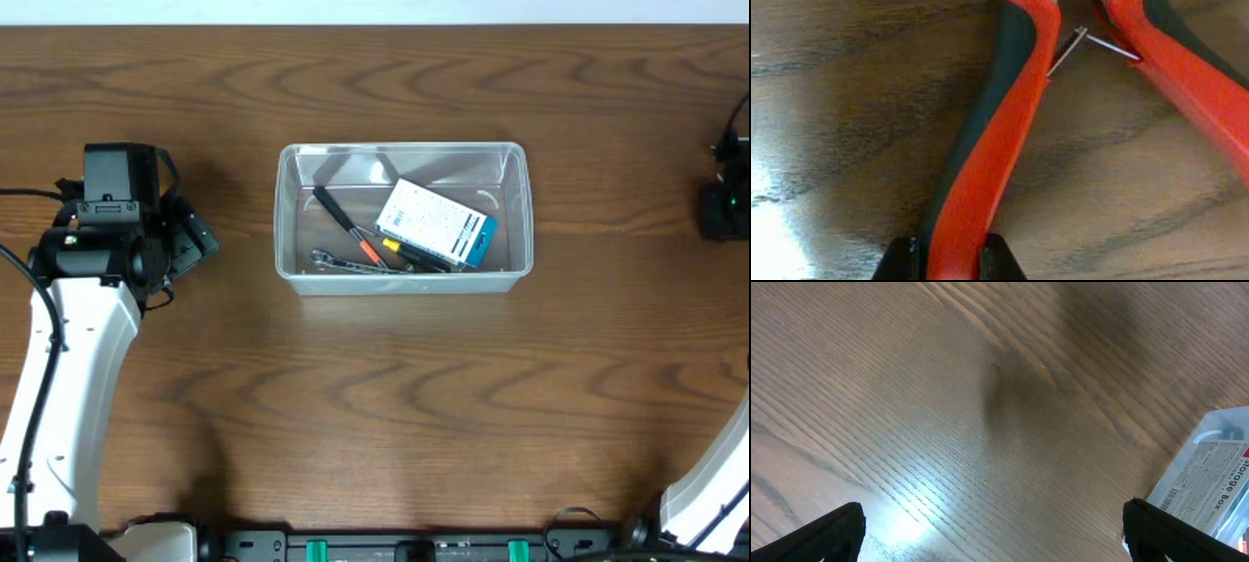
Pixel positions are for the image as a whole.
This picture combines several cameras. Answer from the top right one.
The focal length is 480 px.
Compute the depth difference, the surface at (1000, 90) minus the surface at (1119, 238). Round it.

-2cm

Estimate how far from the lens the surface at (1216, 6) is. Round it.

10cm

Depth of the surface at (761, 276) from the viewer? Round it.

9cm

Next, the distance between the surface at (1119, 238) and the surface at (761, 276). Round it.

8cm

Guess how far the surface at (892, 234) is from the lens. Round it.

10cm

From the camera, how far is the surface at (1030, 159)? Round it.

10cm

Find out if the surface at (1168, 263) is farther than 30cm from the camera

nope

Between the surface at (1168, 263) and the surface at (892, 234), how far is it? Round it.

6cm

